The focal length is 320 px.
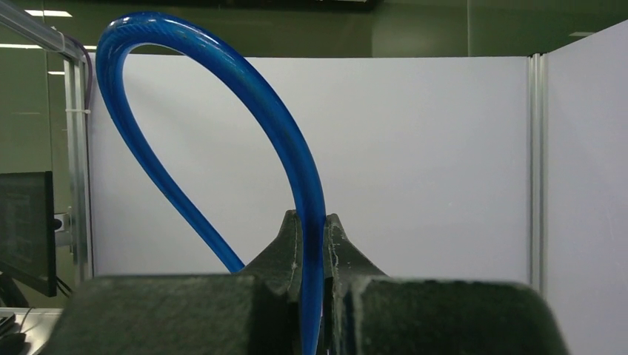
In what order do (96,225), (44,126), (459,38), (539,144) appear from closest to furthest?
(96,225) < (539,144) < (459,38) < (44,126)

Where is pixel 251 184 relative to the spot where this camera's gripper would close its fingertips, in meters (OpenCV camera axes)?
(-0.143, -0.011, 0.552)

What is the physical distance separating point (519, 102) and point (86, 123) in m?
0.966

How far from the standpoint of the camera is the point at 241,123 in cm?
69.4

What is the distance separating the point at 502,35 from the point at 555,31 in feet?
1.128

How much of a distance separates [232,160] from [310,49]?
1963mm

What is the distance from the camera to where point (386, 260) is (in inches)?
29.23

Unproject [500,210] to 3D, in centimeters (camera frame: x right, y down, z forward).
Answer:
(44.5, 7.1, 77.0)

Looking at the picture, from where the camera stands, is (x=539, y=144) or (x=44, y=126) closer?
(x=539, y=144)

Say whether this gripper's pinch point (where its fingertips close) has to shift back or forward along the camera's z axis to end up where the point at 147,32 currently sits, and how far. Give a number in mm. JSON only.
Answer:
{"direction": "back", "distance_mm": 35}

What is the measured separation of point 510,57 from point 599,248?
46.2 cm

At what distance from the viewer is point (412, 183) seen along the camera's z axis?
2.437ft

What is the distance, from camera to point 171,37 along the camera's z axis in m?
0.112

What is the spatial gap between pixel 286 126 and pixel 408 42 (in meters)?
2.364

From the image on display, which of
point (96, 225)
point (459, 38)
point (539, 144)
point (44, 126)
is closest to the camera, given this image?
point (96, 225)

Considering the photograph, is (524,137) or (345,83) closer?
(345,83)

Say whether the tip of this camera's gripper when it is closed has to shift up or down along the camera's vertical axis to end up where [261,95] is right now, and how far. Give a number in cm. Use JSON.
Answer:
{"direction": "up", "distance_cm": 4.9}

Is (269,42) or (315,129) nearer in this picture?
(315,129)

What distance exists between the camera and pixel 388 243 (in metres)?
0.742

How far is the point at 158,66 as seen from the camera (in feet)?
2.206

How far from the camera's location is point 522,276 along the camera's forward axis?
0.783 metres

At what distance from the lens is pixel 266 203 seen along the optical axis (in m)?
0.706

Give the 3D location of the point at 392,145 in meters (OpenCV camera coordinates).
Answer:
(0.174, -0.082, 0.735)

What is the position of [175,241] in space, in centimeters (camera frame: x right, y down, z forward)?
(-30.2, 12.9, 68.2)

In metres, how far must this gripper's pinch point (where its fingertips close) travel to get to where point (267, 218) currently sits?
0.572

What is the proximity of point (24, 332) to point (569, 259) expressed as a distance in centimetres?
110.0

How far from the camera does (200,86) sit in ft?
2.240
